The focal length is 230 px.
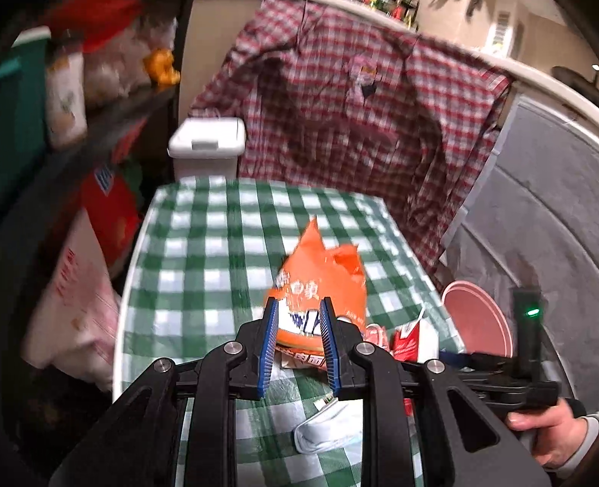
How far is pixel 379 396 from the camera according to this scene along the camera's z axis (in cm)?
5.4

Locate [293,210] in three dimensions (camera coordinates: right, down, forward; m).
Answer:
(-0.011, -0.059, 0.412)

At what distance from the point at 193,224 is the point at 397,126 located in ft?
1.945

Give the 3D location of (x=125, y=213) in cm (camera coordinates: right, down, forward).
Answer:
(-39.5, -6.9, 42.2)

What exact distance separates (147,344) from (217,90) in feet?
2.152

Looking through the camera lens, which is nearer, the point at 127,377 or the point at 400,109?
the point at 127,377

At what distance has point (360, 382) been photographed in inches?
2.54

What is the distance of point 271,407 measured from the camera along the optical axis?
0.607ft

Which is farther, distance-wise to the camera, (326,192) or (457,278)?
(457,278)

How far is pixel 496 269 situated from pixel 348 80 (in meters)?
0.649

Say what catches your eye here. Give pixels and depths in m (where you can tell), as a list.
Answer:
- green checked table (207,241): 0.317 m
- white lidded bin (207,144): 0.482 m
- white face mask (330,427): 0.153 m
- orange snack bag (322,279): 0.235 m
- plaid shirt (357,103): 0.576 m
- dark shelf (75,155)

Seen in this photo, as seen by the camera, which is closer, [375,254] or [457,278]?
[375,254]

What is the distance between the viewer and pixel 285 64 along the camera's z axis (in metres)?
0.518

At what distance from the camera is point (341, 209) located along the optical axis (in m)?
0.454

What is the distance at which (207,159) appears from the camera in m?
0.502

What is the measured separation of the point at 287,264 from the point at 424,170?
53.9 cm

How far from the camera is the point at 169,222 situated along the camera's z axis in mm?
320

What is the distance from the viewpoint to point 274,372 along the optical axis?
0.700ft
